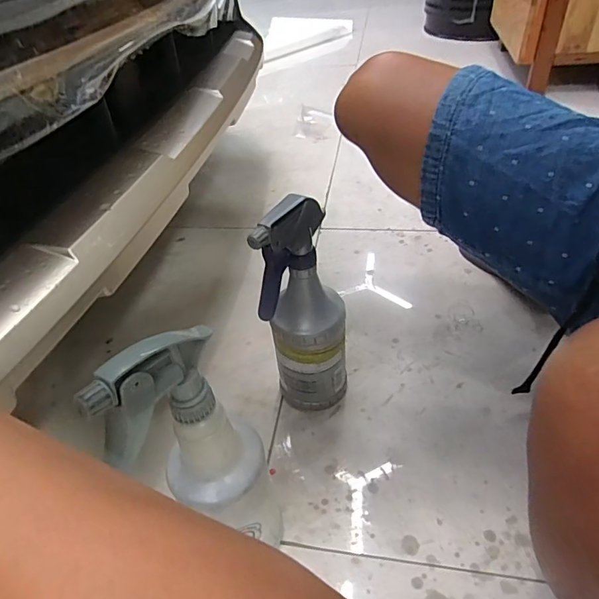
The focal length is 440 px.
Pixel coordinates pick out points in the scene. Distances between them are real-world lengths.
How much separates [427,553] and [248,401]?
282mm

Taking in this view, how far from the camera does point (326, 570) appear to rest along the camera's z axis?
1.473 feet

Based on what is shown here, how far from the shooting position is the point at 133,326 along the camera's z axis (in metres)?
0.759

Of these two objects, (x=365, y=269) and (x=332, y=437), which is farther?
(x=365, y=269)

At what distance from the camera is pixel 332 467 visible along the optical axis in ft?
1.745

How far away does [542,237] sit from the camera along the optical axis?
44.3 centimetres

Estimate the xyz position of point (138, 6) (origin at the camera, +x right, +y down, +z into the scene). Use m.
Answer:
(-0.169, -0.309, 0.467)

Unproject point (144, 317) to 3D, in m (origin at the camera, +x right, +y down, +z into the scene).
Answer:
(-0.271, 0.031, 0.775)

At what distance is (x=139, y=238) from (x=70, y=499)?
338 mm

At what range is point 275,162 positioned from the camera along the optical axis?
47.43 inches

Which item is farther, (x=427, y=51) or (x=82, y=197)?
(x=427, y=51)

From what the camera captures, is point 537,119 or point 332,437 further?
point 332,437

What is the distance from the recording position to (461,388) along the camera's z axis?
0.601 meters

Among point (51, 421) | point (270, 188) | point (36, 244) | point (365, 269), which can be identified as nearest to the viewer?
point (36, 244)

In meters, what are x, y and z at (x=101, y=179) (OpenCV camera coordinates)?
(-0.201, -0.122, 0.451)

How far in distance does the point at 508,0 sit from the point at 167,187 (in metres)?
1.644

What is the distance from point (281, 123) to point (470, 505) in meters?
1.279

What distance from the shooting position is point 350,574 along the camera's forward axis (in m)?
0.445

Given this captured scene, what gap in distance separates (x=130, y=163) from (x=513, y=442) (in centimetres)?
54.8

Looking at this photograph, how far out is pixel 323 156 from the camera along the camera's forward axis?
1.222 metres

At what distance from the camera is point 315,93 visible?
175.1 cm

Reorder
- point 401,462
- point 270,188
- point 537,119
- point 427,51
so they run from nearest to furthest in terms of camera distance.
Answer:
point 537,119 < point 401,462 < point 270,188 < point 427,51

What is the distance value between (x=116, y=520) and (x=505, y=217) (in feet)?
1.457
